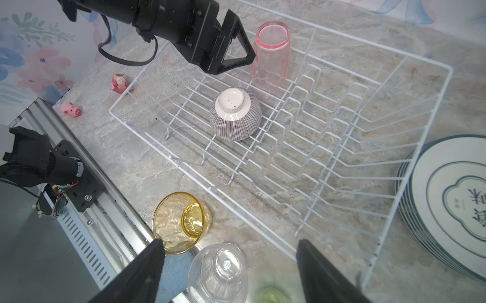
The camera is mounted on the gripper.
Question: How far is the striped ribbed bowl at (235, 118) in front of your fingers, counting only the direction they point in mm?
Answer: 247 mm.

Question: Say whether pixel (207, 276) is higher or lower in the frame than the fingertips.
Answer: Pixel (207, 276) is lower in the frame.

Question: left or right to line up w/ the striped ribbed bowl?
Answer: Right, judging by the image.

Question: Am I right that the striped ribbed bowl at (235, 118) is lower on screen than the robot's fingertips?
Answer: No.

